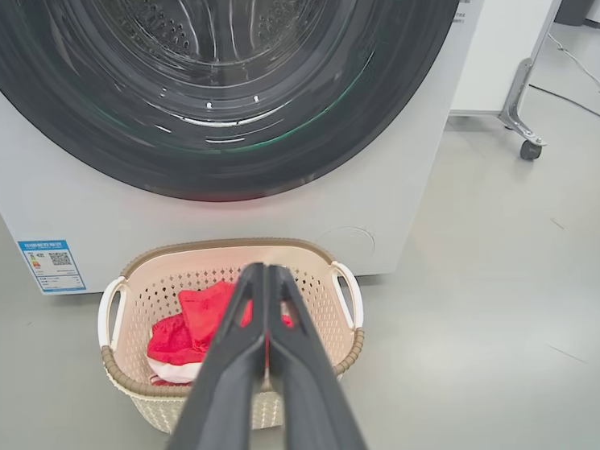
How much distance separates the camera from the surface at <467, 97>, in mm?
~1197 mm
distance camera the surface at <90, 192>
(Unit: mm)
~487 mm
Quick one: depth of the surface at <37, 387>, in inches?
~19.4 in
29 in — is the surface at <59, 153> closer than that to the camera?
Yep
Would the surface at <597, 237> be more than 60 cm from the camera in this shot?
Yep
